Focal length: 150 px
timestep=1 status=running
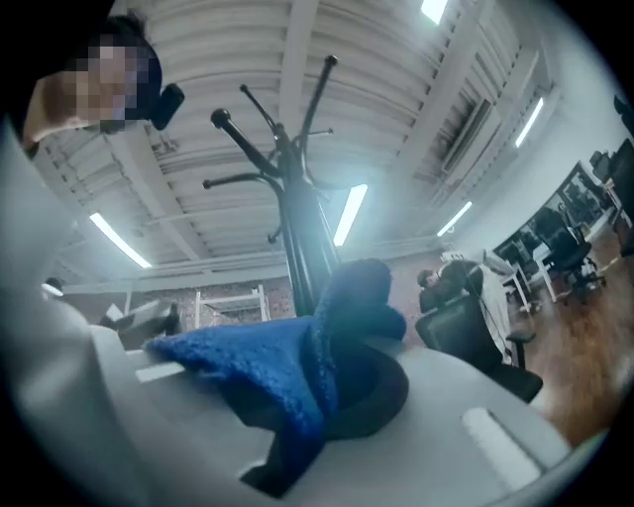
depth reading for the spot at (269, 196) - 7ft.
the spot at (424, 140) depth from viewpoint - 5ft.
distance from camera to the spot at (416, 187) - 8ft.
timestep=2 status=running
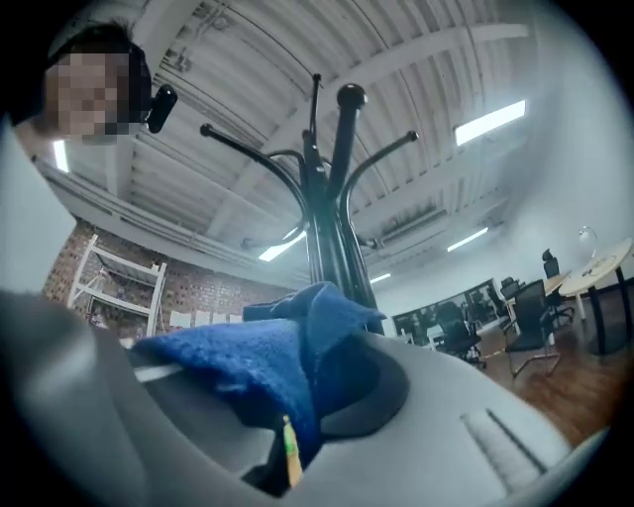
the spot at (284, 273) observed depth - 11ft.
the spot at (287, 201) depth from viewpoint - 7ft.
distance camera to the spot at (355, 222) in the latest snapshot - 8ft.
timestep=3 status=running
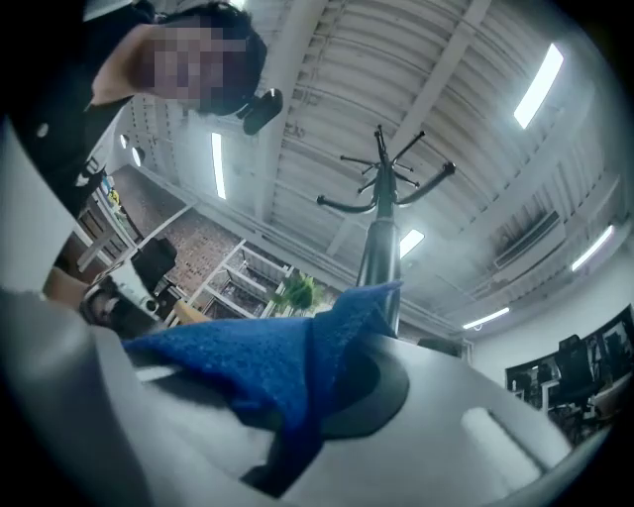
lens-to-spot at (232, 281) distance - 8ft.
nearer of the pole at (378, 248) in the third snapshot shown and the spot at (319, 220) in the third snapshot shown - The pole at (378, 248) in the third snapshot shown.
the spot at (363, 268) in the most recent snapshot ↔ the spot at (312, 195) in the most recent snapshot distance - 8ft.
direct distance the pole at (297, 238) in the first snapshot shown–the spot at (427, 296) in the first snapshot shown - 4ft.
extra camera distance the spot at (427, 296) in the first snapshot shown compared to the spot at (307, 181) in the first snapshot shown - 3ft.
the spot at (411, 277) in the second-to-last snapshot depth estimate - 15ft.
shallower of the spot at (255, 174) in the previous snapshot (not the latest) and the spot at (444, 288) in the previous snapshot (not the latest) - The spot at (255, 174) in the previous snapshot (not the latest).
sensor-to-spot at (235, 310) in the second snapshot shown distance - 8ft.
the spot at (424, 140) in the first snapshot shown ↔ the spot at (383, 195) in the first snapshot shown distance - 4ft.
